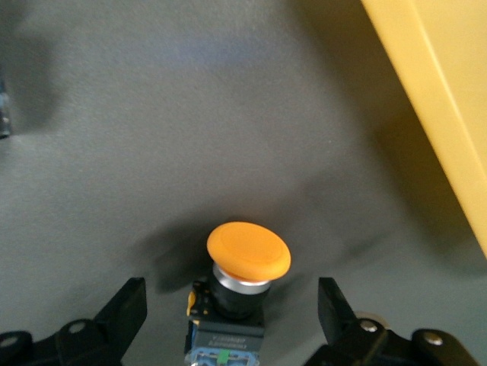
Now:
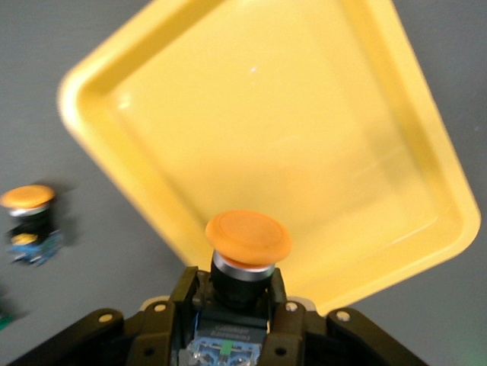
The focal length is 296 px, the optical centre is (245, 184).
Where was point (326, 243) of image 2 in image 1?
out of view
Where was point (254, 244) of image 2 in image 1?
moved
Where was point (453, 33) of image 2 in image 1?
out of view
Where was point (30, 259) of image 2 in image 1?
out of view
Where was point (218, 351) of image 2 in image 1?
moved
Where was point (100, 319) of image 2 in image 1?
on the gripper
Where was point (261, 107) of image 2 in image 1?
out of view
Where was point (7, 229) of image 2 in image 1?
out of view
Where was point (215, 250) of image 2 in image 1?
moved
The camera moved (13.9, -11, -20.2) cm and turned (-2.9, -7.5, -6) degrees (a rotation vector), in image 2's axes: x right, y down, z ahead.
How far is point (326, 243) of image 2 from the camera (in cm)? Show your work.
Match in image 1: out of view, so can't triangulate
Depth ~ 31.8 cm
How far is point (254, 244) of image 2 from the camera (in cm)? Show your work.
Match in image 1: it moved, so can't triangulate
Depth ~ 12.5 cm
